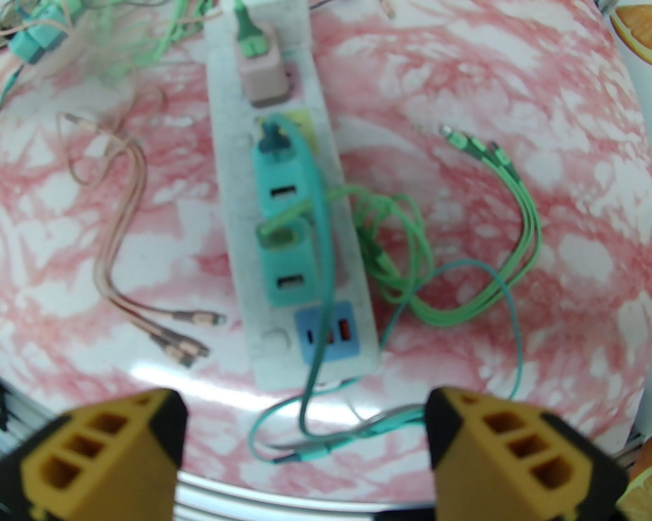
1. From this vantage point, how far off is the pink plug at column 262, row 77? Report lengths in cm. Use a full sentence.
The depth of the pink plug at column 262, row 77 is 17.7 centimeters.
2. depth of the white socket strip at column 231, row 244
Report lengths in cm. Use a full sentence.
Seen from the camera, the white socket strip at column 231, row 244 lies at a depth of 20.4 centimeters.
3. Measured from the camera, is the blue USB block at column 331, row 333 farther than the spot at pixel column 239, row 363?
no
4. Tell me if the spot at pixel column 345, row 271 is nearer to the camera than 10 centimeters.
no
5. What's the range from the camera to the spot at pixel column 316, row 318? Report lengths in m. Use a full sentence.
The distance from the camera to the spot at pixel column 316, row 318 is 0.196 meters.
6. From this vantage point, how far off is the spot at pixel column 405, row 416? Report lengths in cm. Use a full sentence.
The distance from the camera to the spot at pixel column 405, row 416 is 21.1 centimeters.
